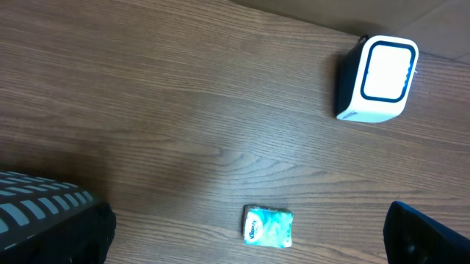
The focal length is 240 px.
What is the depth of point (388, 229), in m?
0.07
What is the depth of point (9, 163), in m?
0.36
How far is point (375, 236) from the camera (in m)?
0.08
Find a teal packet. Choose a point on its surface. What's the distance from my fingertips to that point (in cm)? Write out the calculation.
Where the fingertips would meet: pixel (233, 216), depth: about 9.5 cm
Teal packet: pixel (268, 222), depth: about 36.3 cm
Forward = object depth - fingertip depth = 36.3 - 9.5 = 26.8 cm
Right of the fingertips: about 5.0 cm
Down from the fingertips: about 10.4 cm
Distance = sqrt(forward^2 + right^2 + down^2) = sqrt(26.8^2 + 5.0^2 + 10.4^2) = 29.2 cm
